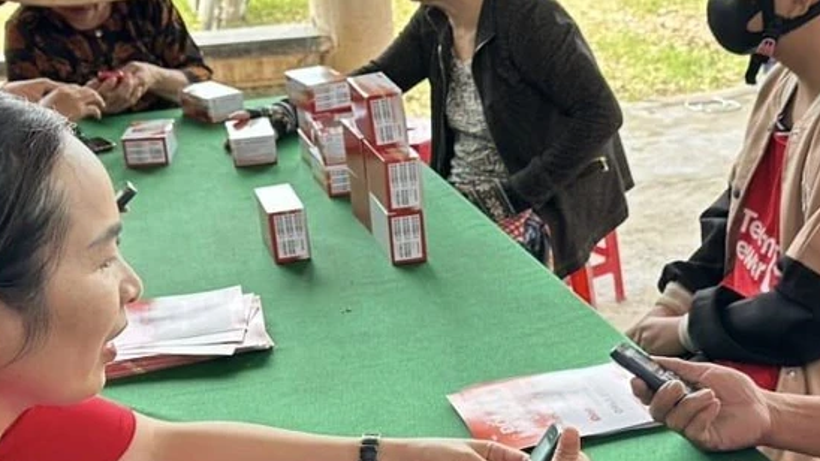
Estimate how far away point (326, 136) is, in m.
2.52
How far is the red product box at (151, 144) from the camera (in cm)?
279.7
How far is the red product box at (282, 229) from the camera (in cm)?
214.8
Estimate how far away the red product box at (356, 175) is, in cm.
234.5
